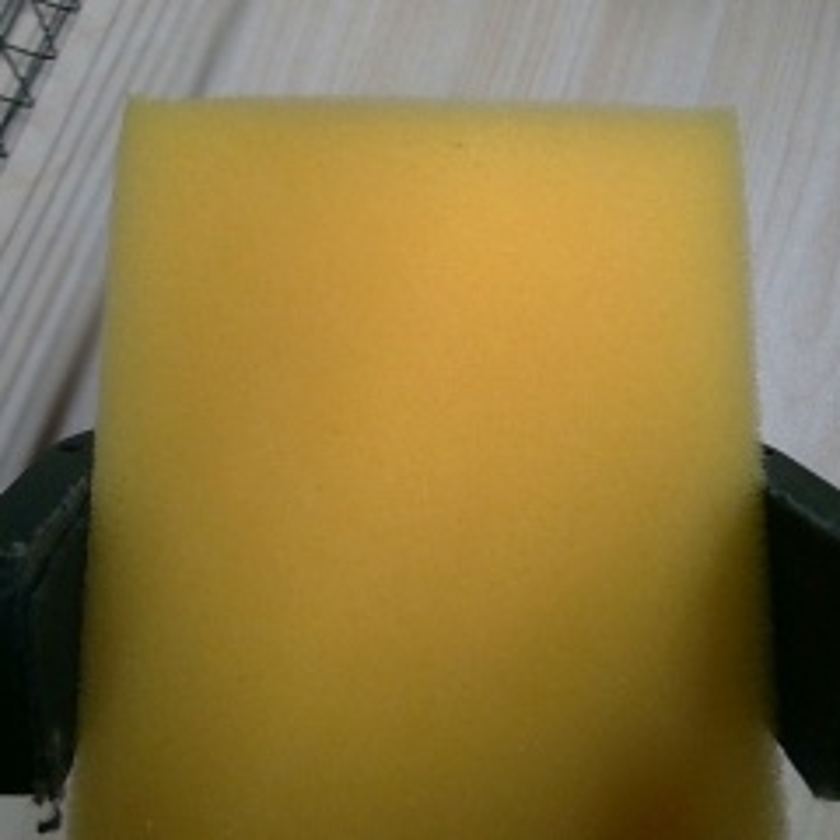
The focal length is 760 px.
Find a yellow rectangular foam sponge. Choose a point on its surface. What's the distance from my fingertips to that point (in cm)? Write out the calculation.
Where the fingertips would meet: pixel (405, 463), depth: about 11.2 cm
Yellow rectangular foam sponge: pixel (418, 474), depth: about 7.6 cm
Ahead = object depth - fingertip depth = 7.6 - 11.2 = -3.6 cm
Right of the fingertips: about -0.2 cm
Down from the fingertips: about -0.1 cm
Distance = sqrt(ahead^2 + right^2 + down^2) = sqrt((-3.6)^2 + (-0.2)^2 + (-0.1)^2) = 3.6 cm
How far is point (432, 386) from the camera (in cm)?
7.7
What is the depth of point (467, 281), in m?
0.079
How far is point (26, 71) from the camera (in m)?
0.175
